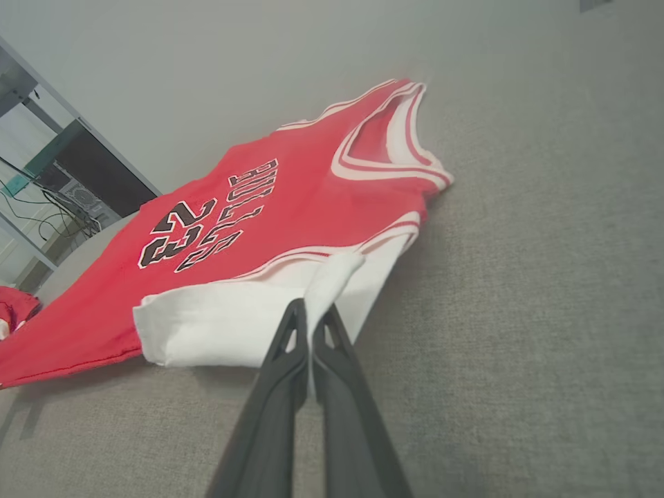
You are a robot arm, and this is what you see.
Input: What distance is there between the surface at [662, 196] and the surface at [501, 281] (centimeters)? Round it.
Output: about 7 cm
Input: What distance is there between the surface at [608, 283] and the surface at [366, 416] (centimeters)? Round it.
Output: about 12 cm
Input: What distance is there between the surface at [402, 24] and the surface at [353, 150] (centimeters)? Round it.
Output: about 42 cm
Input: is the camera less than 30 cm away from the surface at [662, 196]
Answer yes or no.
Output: yes
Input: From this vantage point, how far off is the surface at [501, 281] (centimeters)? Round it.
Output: about 15 cm
